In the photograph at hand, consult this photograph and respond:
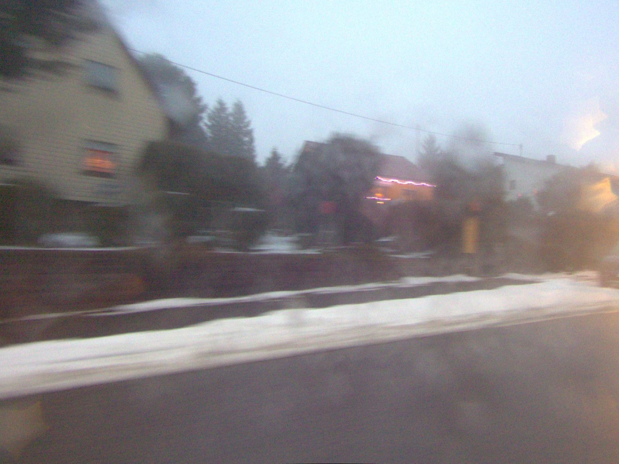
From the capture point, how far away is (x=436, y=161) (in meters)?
12.3

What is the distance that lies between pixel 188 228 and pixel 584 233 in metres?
18.1

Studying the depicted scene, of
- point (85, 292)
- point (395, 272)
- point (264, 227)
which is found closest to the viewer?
point (85, 292)

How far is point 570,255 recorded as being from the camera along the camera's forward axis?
652 inches

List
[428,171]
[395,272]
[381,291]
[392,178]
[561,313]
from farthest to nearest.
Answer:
1. [392,178]
2. [428,171]
3. [395,272]
4. [381,291]
5. [561,313]

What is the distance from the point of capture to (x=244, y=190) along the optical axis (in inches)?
596

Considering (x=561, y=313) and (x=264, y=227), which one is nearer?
(x=561, y=313)

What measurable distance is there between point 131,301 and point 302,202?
787 cm

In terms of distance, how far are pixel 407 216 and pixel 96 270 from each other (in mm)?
9200

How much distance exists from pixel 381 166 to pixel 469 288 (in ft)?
24.2

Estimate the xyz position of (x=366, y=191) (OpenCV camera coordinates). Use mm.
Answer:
(2129, -1455, 14062)

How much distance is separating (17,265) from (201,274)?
2772mm

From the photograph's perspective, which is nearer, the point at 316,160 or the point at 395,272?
the point at 395,272

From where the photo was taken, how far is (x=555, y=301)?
25.4 feet

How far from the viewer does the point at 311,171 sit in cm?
1356

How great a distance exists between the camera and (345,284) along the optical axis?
9538 millimetres

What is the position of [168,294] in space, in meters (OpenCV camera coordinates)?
(-2.58, 1.11, 7.22)

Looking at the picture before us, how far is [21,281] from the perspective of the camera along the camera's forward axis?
6.09 m

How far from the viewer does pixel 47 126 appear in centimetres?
1358

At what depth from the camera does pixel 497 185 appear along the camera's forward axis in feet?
40.8

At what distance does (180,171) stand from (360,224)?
21.5 ft

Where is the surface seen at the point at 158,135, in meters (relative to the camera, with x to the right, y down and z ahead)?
(-5.17, -3.20, 13.54)
